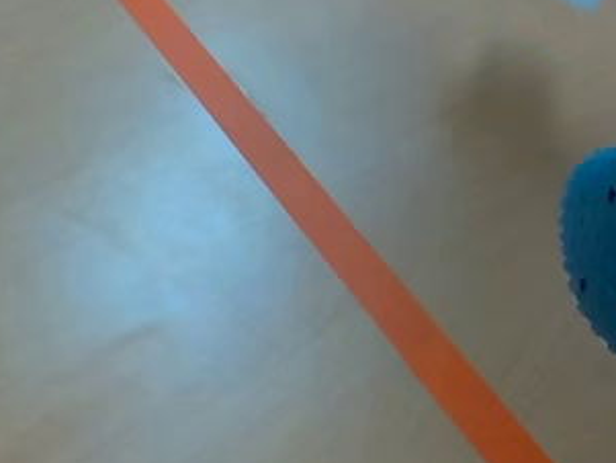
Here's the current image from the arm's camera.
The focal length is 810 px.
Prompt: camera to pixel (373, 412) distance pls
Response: 11.6 in

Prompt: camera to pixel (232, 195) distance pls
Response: 12.8 in

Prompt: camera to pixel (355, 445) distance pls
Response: 11.4 in

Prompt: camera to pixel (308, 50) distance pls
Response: 14.4 in

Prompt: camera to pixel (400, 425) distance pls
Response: 11.6 in

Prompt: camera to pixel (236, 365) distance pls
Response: 11.6 in

